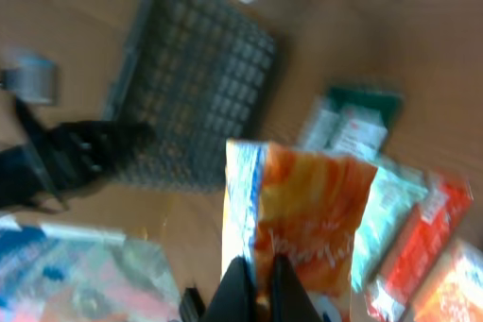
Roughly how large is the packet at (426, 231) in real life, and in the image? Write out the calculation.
Actual size ≈ 16.0 cm
Edges: (376, 318), (457, 179)
Size in the image = √((457 - 376)² + (318 - 179)²) = 161 px
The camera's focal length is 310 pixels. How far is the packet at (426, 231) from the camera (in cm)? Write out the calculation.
Distance from the camera = focal length × actual size / size in the image = 310 × 16.0 / 161 = 30.8 cm
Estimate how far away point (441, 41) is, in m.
0.344
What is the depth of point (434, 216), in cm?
29.2
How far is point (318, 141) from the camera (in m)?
0.459
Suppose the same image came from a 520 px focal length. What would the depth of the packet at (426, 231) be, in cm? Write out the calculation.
Distance from the camera = focal length × actual size / size in the image = 520 × 16.0 / 161 = 51.7 cm
